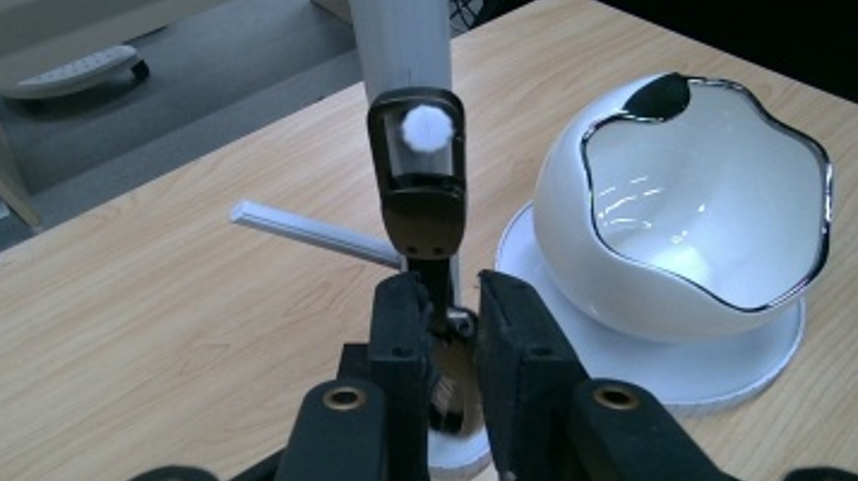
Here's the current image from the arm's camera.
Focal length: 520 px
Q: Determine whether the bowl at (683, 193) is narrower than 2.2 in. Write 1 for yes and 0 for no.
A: 0
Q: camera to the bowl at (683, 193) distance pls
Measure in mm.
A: About 295 mm.
